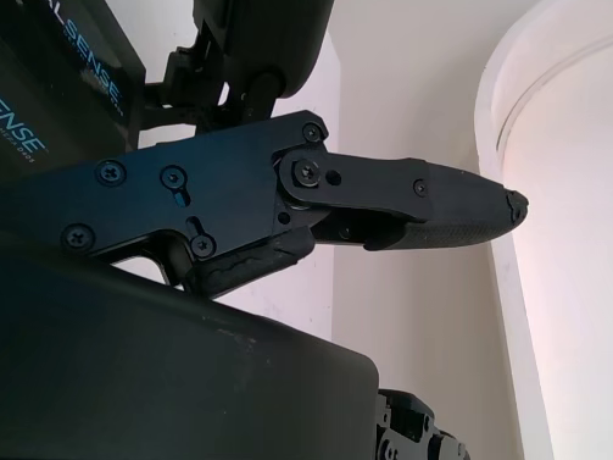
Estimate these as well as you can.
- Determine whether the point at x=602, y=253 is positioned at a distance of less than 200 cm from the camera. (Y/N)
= Y
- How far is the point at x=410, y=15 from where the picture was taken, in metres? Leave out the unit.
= 1.257
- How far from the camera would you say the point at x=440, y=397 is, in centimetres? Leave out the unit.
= 84.5
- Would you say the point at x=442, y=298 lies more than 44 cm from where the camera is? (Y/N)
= Y
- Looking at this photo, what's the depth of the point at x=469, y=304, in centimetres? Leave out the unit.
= 89.5
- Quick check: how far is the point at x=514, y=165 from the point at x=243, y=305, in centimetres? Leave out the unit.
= 74.5
